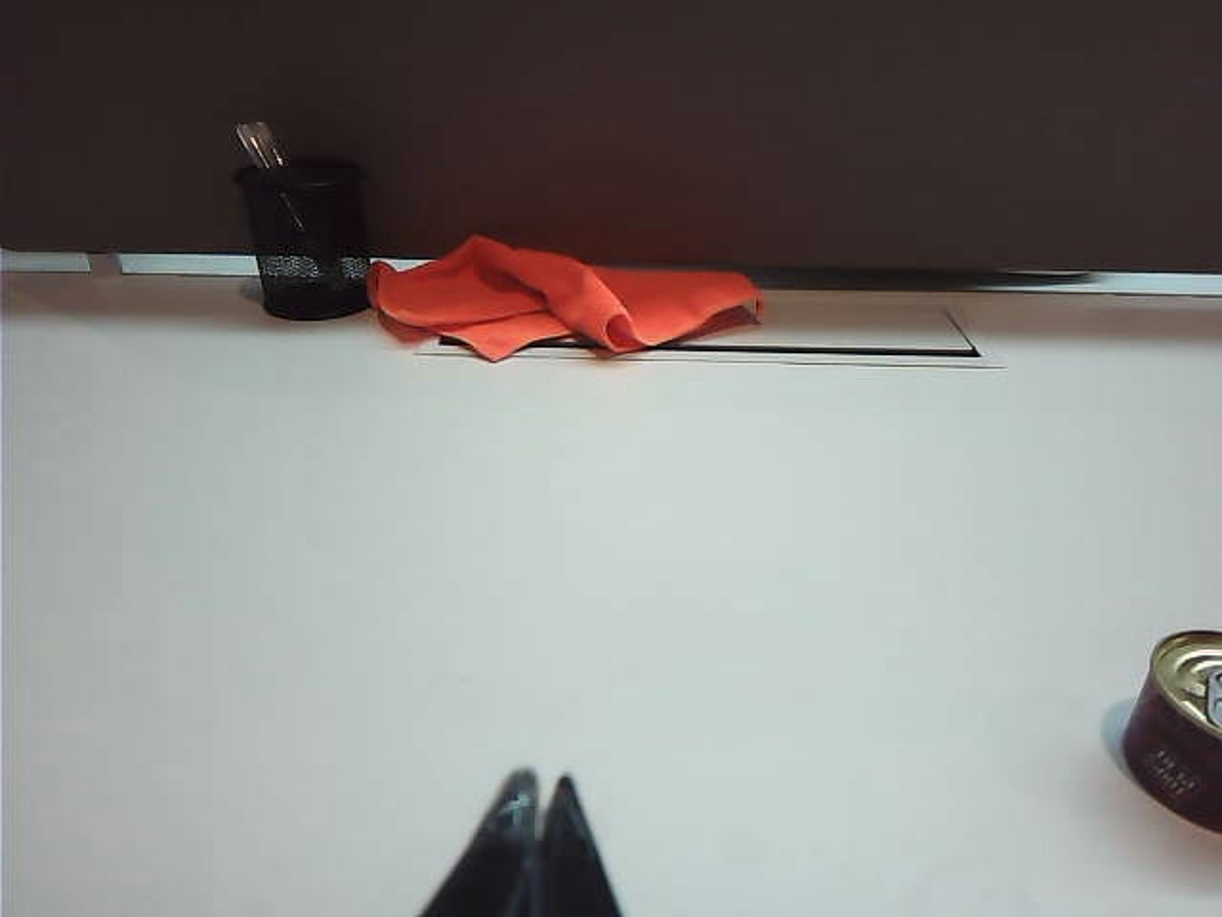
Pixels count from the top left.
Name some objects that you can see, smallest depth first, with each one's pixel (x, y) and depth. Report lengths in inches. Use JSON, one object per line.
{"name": "small tin can", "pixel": [1173, 736], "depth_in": 10.7}
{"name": "black mesh pen holder", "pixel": [306, 220], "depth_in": 25.2}
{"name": "red cloth", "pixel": [497, 298], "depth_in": 26.2}

